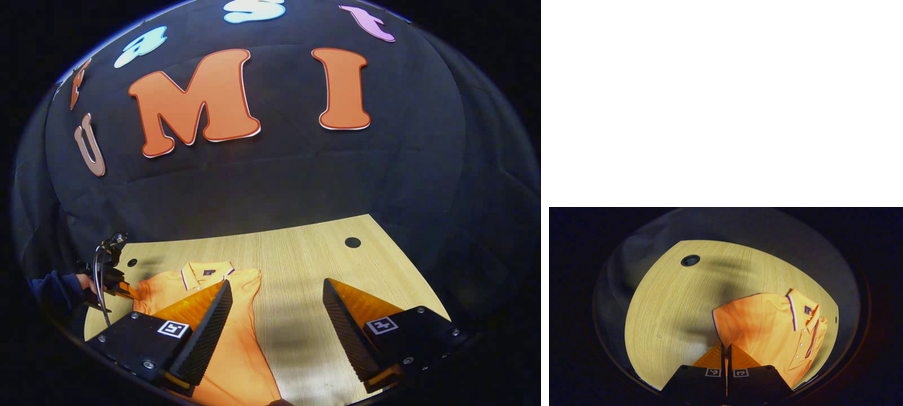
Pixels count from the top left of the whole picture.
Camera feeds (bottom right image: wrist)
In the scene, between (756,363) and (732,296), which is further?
(732,296)

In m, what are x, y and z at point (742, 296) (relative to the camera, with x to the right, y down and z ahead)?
(0.035, -0.030, 0.194)

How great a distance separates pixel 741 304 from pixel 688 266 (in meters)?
0.184

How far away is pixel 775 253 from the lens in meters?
0.225

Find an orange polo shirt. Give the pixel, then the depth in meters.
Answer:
[770,322], 0.176 meters

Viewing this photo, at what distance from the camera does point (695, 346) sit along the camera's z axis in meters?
0.158

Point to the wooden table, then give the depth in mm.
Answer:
(673, 304), 176 mm

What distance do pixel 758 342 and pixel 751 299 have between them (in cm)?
10.3

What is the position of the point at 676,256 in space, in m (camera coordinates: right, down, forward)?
(-0.163, -0.197, 0.210)

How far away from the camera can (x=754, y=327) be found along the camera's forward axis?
0.553 feet

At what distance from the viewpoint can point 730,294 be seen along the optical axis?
7.60 inches

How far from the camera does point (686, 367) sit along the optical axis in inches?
2.59

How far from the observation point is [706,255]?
218 millimetres

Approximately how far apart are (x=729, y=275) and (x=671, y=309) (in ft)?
0.552

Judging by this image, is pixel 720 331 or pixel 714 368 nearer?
pixel 714 368

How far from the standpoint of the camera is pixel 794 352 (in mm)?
163

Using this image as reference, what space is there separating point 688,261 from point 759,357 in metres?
0.339

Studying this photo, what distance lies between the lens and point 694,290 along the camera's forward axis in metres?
0.189

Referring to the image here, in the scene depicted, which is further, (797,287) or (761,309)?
(797,287)
